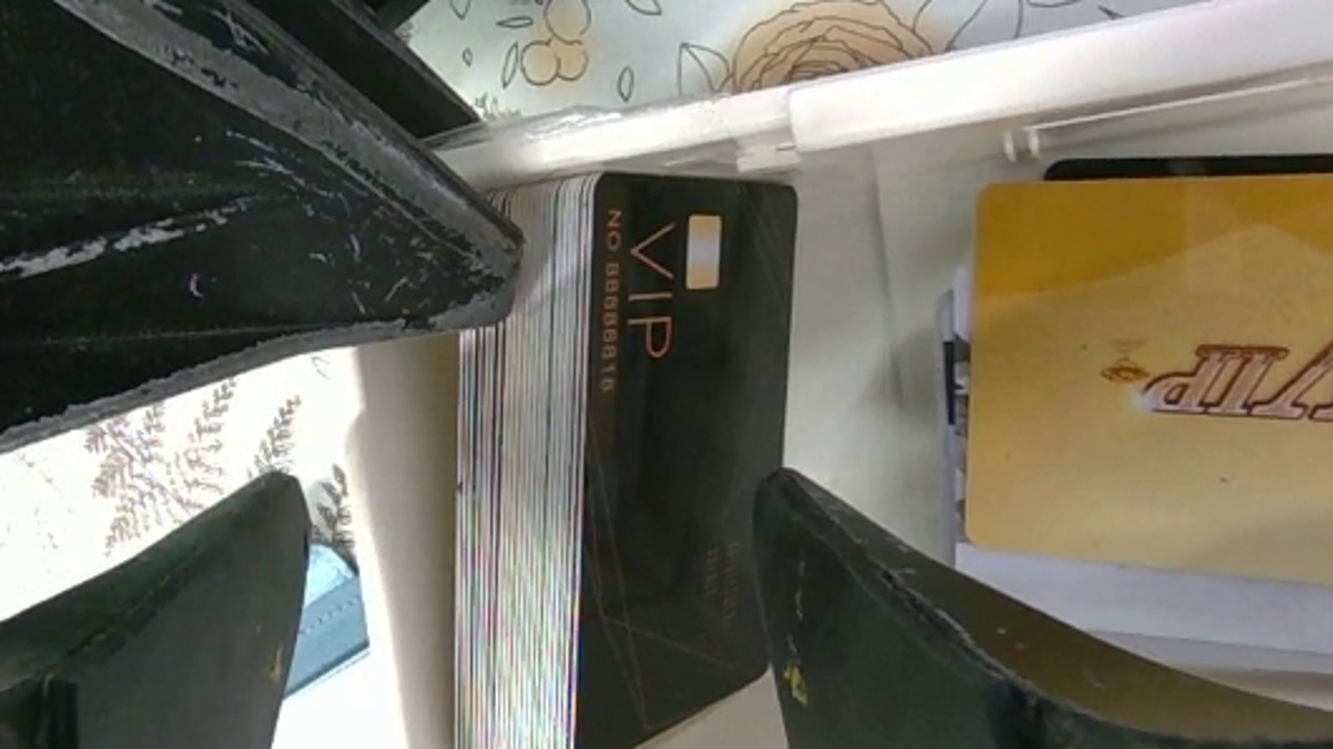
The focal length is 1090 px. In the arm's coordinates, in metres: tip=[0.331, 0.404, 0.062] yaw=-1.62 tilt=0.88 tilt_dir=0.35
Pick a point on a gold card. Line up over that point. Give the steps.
Gold card: at (1281, 400)
Spot straight below the gripper: (533, 487)
Offset right in the image ≈ 0.092 m
Offset up in the image ≈ 0.013 m
Image right, in the arm's axes = (cos(yaw), sin(yaw)) = (cos(-1.62), sin(-1.62)) = (-0.049, -0.999)
Image up, in the arm's axes = (-sin(yaw), cos(yaw)) = (0.999, -0.049)
Move = offset right × image right + offset up × image up = 0.092 × (-0.049, -0.999) + 0.013 × (0.999, -0.049) = (0.008, -0.093) m
Goal = tip + move = (0.331, 0.404) + (0.008, -0.093) = (0.339, 0.311) m
Length of the move = √(0.008² + (-0.093)²) = 0.093 m
Lined up before the move (within 0.02 m)? 0.093 ≥ 0.02, so no
